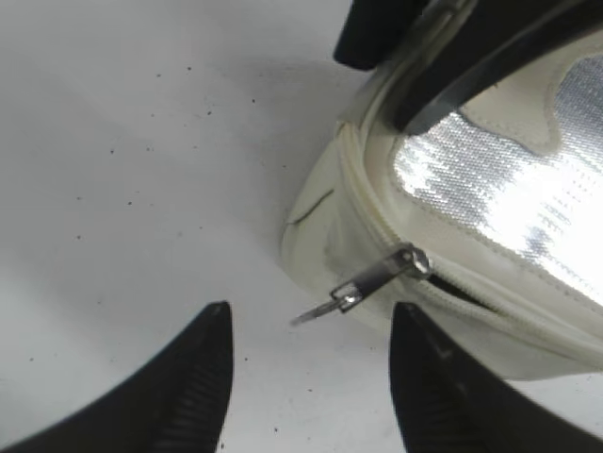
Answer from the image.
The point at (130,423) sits 6.8 cm from the camera.
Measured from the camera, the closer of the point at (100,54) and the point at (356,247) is the point at (356,247).
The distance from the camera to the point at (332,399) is 26.3 cm.
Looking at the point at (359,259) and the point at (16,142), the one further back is the point at (16,142).
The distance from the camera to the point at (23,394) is 22.8 cm.
